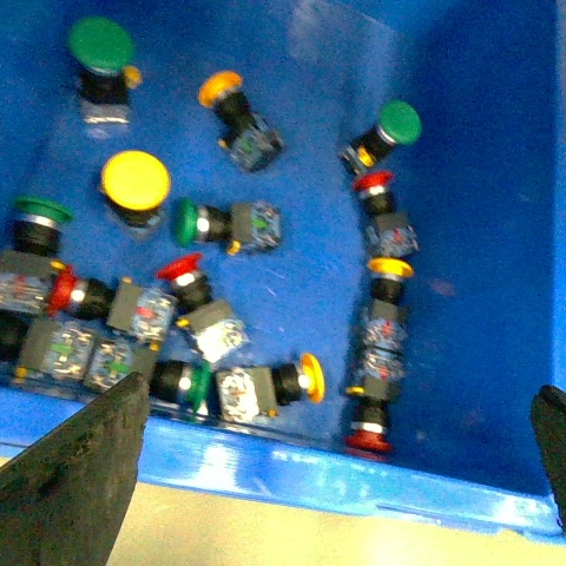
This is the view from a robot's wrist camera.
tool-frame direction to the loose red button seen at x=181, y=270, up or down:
down
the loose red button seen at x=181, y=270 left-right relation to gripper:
left
